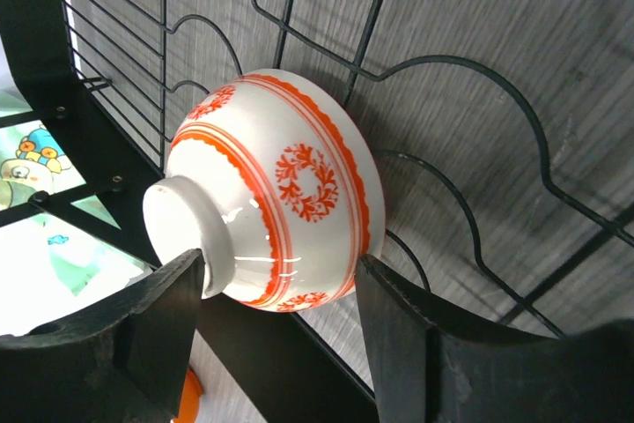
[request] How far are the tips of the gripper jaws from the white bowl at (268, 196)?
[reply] I'd put it at 3.4 cm.
